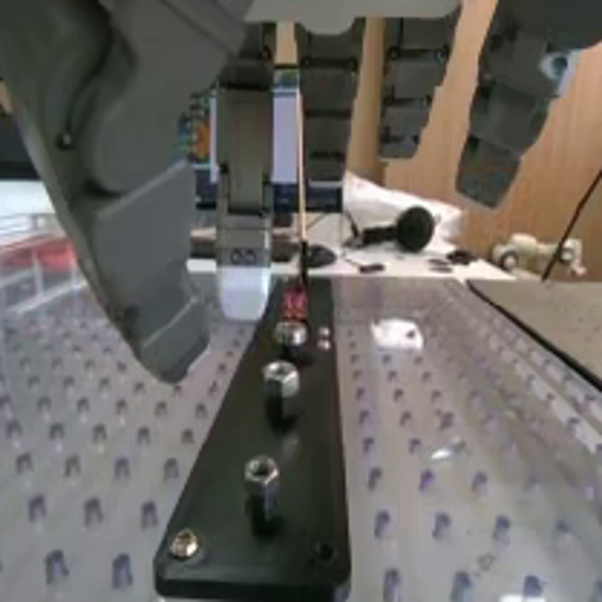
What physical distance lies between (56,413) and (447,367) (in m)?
0.263

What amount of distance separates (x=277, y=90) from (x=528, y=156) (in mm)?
2279

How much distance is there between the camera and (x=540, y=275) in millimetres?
2756

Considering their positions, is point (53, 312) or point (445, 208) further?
point (445, 208)

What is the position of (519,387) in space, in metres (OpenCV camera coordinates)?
(0.151, 0.045, 0.266)

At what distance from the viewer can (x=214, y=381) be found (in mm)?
273

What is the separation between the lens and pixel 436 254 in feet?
3.598

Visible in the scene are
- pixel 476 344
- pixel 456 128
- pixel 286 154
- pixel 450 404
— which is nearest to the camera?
pixel 450 404

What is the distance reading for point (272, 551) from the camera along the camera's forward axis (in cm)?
14.1

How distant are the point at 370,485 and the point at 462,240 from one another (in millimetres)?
2805

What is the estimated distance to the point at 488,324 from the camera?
382mm

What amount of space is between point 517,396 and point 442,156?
264.7 centimetres

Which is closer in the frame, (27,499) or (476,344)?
(27,499)

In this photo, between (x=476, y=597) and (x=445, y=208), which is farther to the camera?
(x=445, y=208)

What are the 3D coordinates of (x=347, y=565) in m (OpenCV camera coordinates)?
(0.016, 0.069, 0.135)

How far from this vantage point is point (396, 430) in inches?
8.69

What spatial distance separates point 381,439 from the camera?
21.4cm

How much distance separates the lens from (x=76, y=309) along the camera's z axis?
412 mm

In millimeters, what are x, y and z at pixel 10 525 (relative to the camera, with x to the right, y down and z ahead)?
(-118, 69, 161)

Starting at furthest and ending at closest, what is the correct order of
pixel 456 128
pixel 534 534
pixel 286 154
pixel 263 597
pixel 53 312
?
pixel 456 128
pixel 286 154
pixel 53 312
pixel 534 534
pixel 263 597

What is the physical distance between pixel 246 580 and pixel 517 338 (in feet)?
0.997

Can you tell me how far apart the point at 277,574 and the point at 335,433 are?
7.6 centimetres

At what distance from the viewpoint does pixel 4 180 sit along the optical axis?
1.218m
